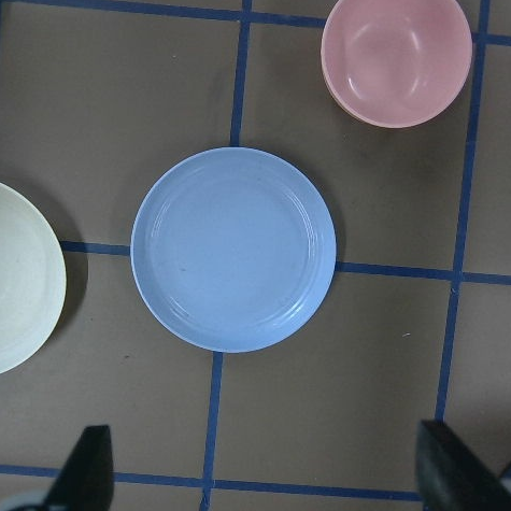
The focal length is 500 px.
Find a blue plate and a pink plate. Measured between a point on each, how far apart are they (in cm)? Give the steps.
Blue plate: pixel (235, 240), depth ≈ 50.8 cm
Pink plate: pixel (397, 52), depth ≈ 49.0 cm
Gap across the image ≈ 24.3 cm
Depth gap = 50.8 − 49.0 = 1.8 cm
Straight-line distance = √(gap across the image² + depth gap²) = √(24.3² + 1.8²) = 24.4 cm
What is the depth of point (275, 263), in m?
0.510
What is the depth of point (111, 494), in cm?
14.8
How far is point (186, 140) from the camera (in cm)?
50.4
